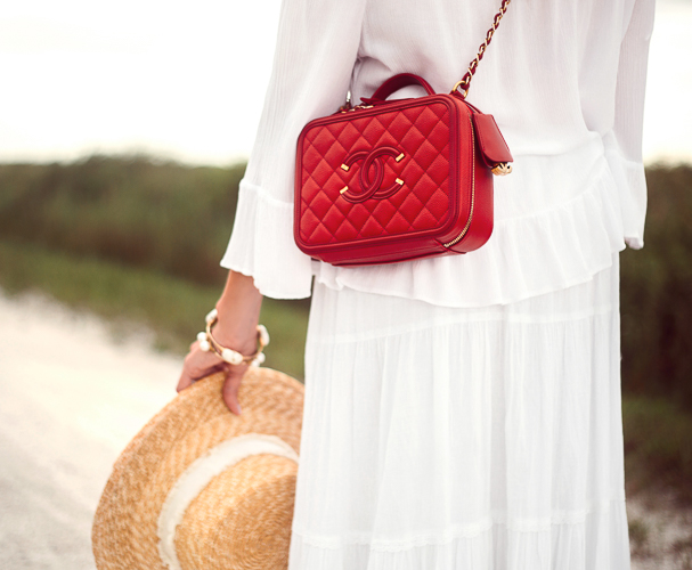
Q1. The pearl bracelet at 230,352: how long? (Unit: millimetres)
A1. Approximately 80mm.

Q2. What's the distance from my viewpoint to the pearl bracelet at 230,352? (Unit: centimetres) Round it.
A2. It's about 106cm away.

